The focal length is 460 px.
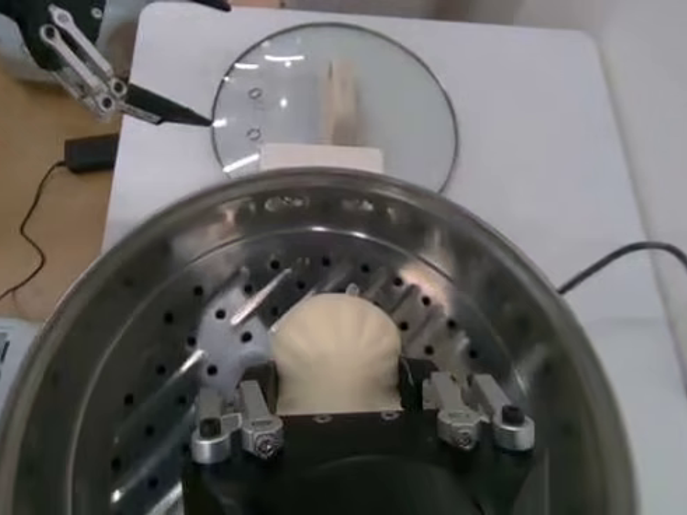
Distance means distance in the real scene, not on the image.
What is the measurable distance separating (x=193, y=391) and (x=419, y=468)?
18.6 centimetres

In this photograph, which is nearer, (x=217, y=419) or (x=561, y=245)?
(x=217, y=419)

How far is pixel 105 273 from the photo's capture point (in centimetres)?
23.1

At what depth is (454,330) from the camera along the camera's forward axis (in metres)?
0.301

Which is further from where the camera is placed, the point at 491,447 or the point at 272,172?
the point at 272,172

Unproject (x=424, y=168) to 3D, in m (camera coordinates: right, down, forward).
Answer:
(0.087, -0.096, 0.508)

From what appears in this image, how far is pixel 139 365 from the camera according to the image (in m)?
0.276

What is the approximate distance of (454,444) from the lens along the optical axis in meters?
0.146

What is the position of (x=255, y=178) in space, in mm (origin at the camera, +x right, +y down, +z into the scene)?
(-50, -44, 258)

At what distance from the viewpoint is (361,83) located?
53.8 cm

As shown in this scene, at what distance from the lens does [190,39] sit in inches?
21.95

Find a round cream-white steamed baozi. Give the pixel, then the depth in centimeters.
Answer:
[336, 353], 22.6 centimeters

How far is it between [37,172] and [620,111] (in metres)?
1.435

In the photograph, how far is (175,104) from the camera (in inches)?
12.10

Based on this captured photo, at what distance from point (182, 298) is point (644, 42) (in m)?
0.585

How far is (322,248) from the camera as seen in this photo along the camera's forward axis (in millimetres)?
314

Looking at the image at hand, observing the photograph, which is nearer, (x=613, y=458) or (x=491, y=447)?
(x=491, y=447)

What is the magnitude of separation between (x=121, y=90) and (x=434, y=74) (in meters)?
0.389
